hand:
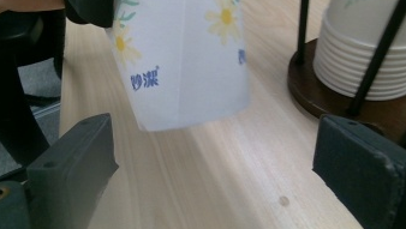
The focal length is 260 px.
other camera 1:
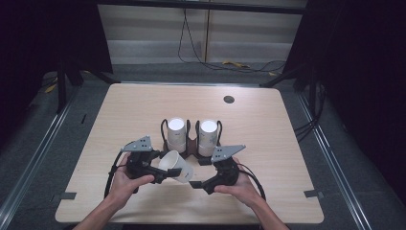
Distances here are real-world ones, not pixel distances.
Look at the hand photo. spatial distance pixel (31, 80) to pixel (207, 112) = 169.4 centimetres
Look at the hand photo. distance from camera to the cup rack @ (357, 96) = 17.3 centimetres
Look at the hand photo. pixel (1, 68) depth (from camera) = 32.7 centimetres
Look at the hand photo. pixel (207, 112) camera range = 10.0 centimetres
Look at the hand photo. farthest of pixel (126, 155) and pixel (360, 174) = pixel (126, 155)
